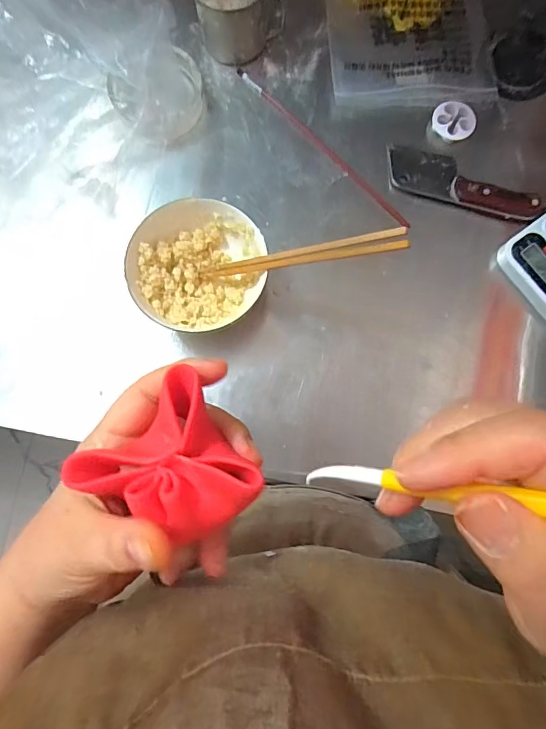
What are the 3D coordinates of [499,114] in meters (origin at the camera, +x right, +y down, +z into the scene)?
(0.275, -0.302, 0.545)

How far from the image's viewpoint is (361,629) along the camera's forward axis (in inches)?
7.03

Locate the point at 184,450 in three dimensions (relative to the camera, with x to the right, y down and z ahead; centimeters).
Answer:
(-3.6, 3.5, 18.2)

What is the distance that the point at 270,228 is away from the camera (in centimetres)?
51.2

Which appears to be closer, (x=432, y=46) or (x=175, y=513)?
(x=175, y=513)

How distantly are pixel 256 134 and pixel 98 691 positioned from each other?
1.764 ft

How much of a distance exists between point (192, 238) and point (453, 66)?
14.99 inches

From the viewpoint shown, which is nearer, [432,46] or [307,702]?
[307,702]

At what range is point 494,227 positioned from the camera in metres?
0.505

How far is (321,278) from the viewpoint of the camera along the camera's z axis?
19.73 inches

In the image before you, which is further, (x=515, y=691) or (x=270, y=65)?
(x=270, y=65)

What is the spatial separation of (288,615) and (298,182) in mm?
469

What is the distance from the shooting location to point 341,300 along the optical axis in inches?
19.74

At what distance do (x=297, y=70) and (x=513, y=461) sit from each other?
22.64 inches

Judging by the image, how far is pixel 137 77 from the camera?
488 millimetres

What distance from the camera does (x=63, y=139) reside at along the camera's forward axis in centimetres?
50.9

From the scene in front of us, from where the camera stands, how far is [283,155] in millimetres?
528

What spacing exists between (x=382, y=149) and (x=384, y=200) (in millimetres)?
66

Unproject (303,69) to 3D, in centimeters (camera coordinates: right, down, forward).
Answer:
(3.7, -35.9, 54.7)

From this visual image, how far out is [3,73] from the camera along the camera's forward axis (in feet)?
1.666

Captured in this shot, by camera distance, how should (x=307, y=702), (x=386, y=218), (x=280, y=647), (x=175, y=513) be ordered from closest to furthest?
(x=307, y=702) < (x=280, y=647) < (x=175, y=513) < (x=386, y=218)

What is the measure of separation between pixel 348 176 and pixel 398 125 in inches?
3.62

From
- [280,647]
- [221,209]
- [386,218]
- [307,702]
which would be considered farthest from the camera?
[386,218]
